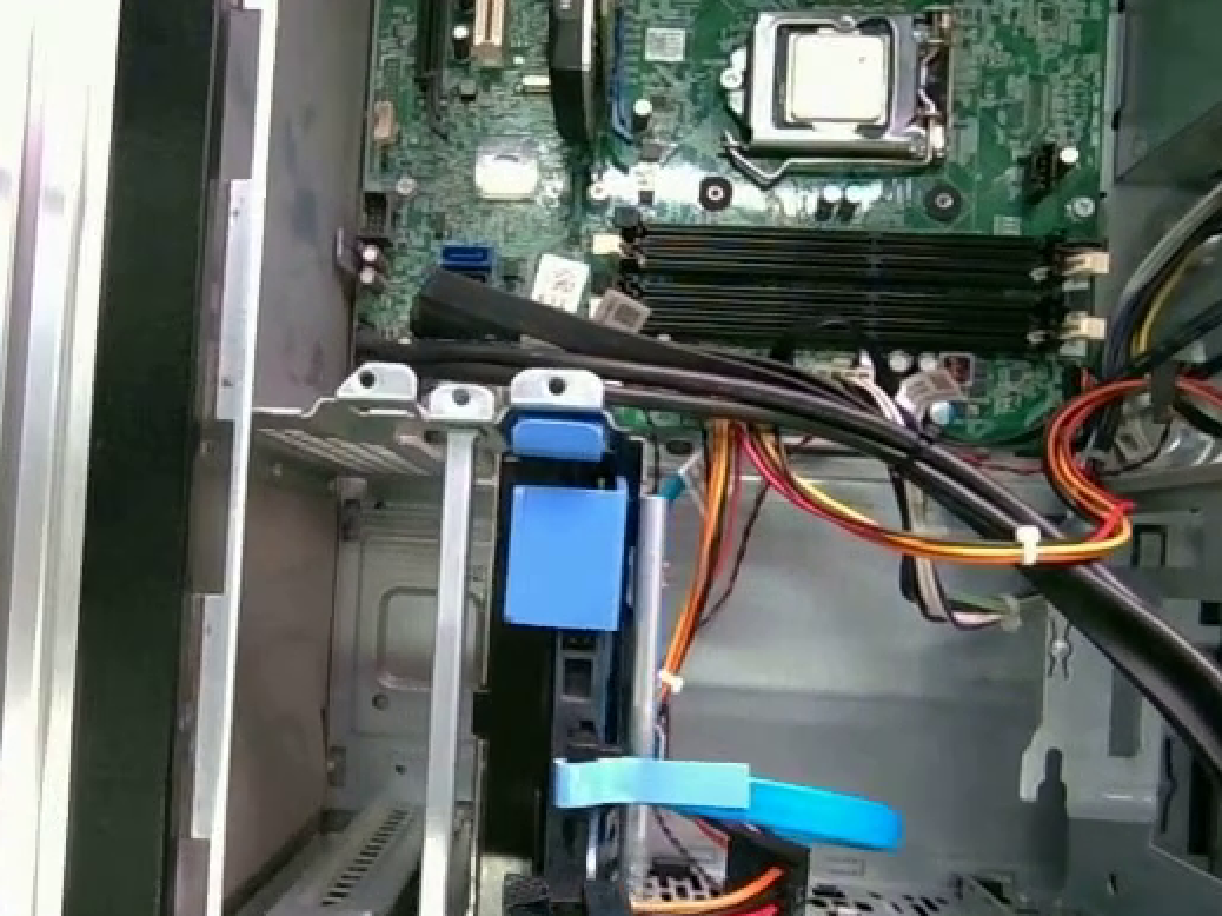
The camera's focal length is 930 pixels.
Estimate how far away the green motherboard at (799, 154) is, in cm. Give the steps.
Real span ~ 24.5 cm
Edge pixels: (368, 154), (1100, 154)
Span in pixels = 1100 - 368 = 732 px
Depth = focal length * real span / span in pixels = 930 * 24.5 / 732 = 31.1 cm
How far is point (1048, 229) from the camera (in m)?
0.303
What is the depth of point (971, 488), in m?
0.240
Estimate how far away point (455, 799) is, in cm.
18.0
